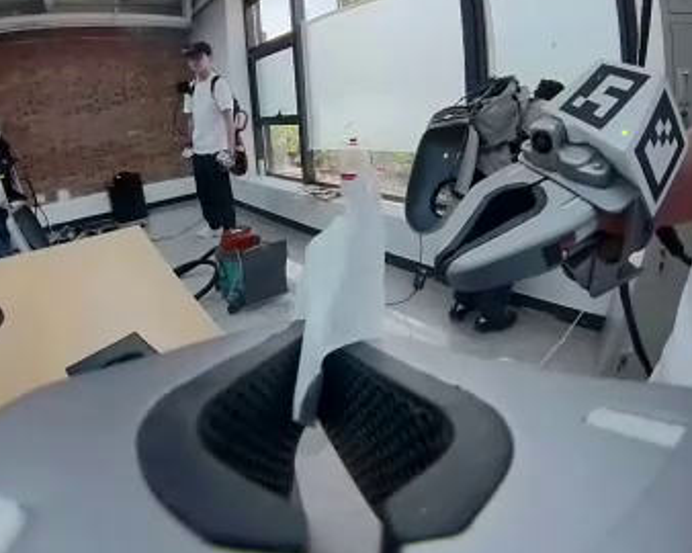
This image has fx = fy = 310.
- camera-nearest of the box @ <111, 355> and point <295, 236>: the box @ <111, 355>
- point <99, 31> z-depth: 2.27 m
- point <334, 181> distance from lens: 2.84 m
- point <289, 148> depth (from camera): 3.20 m
- point <422, 265> depth (from camera): 2.12 m
- the box @ <111, 355> ↔ point <295, 236> distance: 2.57 m
